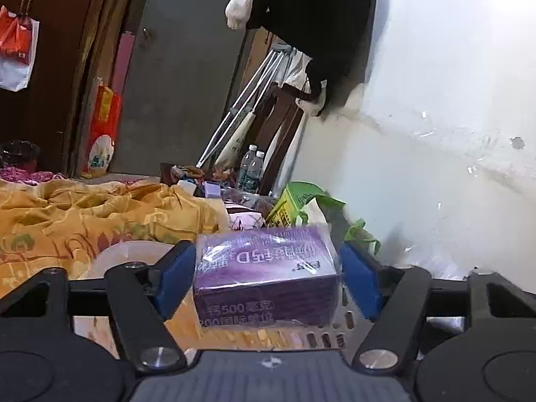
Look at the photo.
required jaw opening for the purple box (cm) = 5.2
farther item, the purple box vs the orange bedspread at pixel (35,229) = orange bedspread
